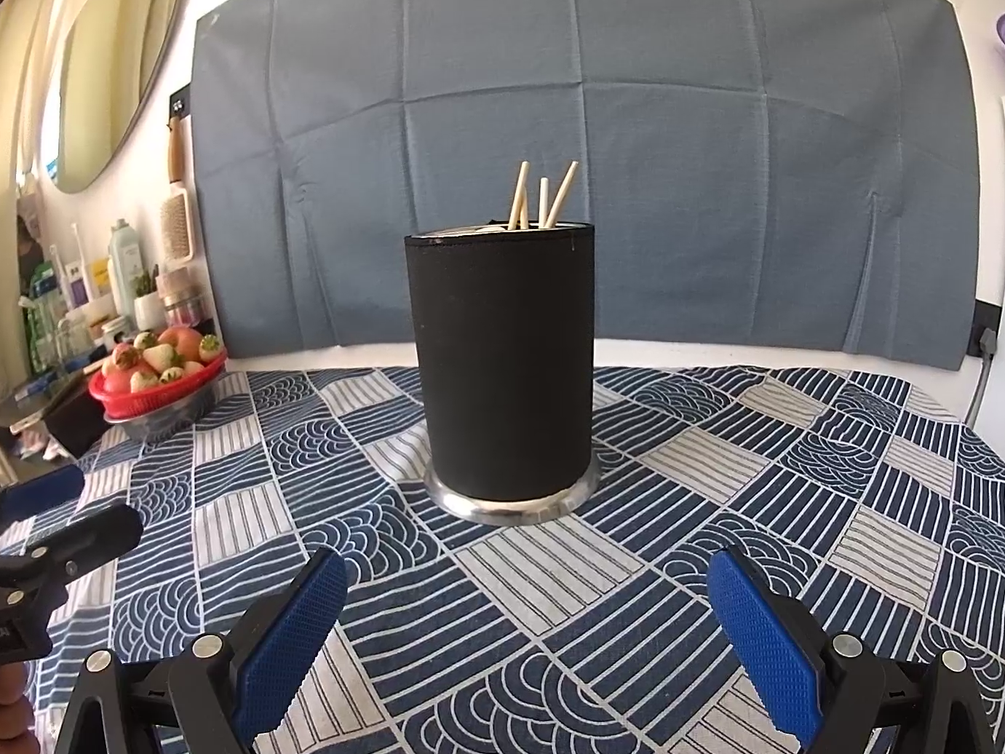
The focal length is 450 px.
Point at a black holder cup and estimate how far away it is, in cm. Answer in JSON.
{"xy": [504, 303], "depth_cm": 20.5}
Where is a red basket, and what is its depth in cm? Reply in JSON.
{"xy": [136, 402], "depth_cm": 31.4}
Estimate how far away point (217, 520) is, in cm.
25.8
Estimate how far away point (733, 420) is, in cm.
35.3
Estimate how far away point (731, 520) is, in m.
0.243
